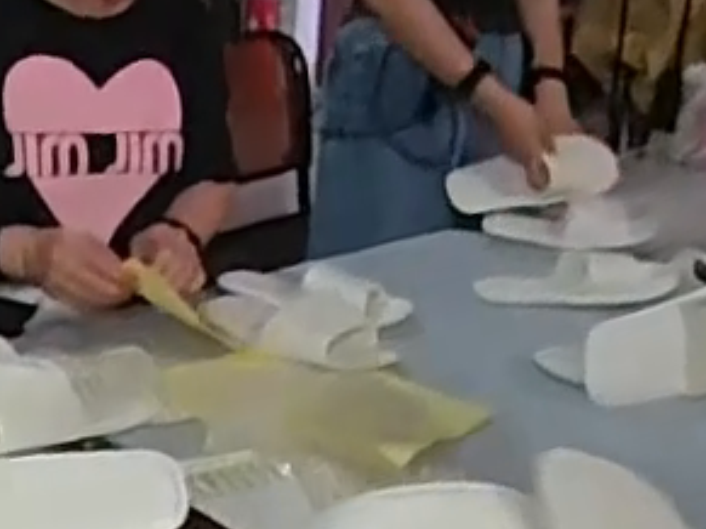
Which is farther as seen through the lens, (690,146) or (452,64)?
(690,146)

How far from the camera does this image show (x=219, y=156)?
69.66 inches

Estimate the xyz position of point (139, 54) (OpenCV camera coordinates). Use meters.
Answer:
(-0.265, -0.261, 1.662)

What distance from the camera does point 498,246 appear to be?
1808 millimetres

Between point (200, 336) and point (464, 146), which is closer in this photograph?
point (200, 336)

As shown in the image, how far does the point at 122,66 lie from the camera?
1.644m

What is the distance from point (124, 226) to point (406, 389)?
20.71 inches

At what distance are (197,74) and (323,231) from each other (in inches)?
24.26

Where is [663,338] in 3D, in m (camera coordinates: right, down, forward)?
(0.322, 0.077, 1.455)

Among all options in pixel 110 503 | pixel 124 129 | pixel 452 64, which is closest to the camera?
pixel 110 503

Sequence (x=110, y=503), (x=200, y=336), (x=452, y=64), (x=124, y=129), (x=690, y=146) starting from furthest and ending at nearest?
(x=690, y=146), (x=452, y=64), (x=124, y=129), (x=200, y=336), (x=110, y=503)

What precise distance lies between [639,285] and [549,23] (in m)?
0.749

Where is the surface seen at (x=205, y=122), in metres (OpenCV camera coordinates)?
(-0.193, -0.186, 1.760)

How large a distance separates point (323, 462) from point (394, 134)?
1008mm

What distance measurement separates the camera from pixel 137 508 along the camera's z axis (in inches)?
30.89

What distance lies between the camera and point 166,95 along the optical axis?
1.693m

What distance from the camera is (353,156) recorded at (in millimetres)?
2212

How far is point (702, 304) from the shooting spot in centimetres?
147.3

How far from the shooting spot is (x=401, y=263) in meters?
1.785

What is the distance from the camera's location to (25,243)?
1502mm

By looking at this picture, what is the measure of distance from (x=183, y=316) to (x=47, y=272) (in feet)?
0.585

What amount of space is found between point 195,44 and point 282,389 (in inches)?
22.76

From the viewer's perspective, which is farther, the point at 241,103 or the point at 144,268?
the point at 241,103
